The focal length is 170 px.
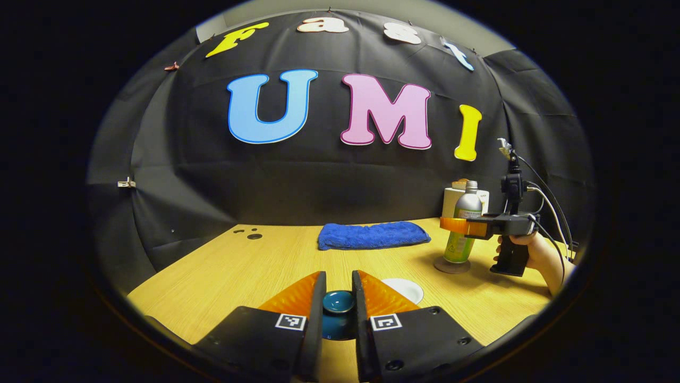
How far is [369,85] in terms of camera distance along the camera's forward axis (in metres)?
0.514

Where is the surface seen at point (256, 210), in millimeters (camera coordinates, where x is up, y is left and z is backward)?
(-67, 349, -633)

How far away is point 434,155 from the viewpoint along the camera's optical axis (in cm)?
64.6

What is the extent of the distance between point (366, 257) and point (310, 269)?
154 millimetres

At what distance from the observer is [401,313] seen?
0.199ft

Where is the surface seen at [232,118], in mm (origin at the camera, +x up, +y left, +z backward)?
(309, 389, -458)

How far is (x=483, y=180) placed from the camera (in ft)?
2.229

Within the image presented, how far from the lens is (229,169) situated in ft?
1.776

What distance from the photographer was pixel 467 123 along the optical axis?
1.932 feet

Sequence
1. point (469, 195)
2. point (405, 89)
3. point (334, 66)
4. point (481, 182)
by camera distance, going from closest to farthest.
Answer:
point (469, 195), point (334, 66), point (405, 89), point (481, 182)

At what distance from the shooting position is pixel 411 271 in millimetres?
335

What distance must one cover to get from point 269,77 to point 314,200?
577mm

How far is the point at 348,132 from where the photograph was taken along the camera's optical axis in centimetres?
57.4

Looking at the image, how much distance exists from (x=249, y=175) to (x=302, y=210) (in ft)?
0.840

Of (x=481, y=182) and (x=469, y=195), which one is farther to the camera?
(x=481, y=182)

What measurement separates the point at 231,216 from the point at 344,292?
694 mm

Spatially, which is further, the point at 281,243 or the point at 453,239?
the point at 281,243

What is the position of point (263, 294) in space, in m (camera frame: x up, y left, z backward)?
(-0.205, 0.144, -0.240)

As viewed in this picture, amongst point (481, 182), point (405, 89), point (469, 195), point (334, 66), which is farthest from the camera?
point (481, 182)

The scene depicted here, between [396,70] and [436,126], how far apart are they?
1.072 feet

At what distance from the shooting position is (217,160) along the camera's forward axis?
50.9 centimetres

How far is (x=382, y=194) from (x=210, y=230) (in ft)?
2.504

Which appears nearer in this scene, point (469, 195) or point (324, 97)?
point (469, 195)
